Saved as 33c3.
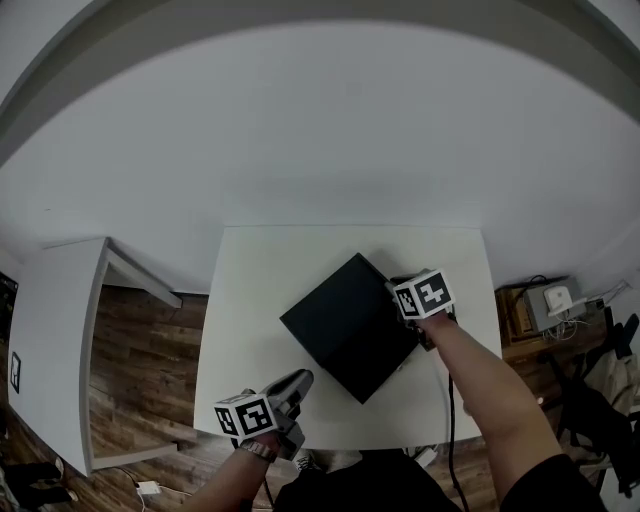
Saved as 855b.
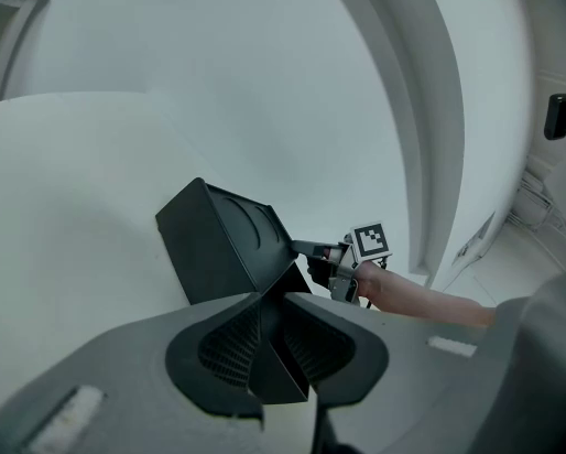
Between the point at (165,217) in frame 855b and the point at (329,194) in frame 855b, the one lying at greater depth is the point at (329,194) in frame 855b.
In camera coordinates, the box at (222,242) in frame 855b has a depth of 5.8 in.
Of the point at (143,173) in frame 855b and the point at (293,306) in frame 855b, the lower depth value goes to the point at (293,306) in frame 855b.
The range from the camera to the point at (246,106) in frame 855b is 12.9 in.
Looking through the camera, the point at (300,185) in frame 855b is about 19.1 in away.
